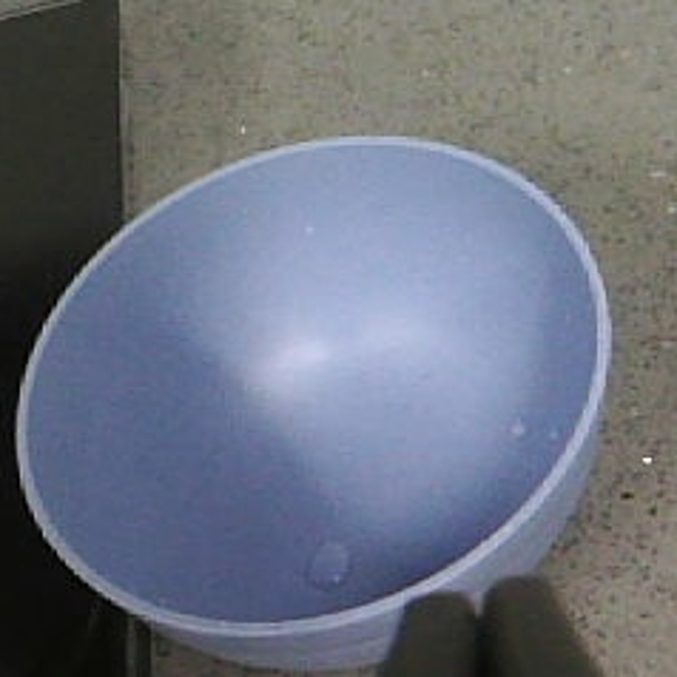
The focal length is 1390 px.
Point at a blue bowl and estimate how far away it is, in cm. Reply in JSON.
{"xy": [314, 396], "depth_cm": 40.7}
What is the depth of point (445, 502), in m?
0.39
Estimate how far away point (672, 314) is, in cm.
42.5
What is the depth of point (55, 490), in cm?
33.9
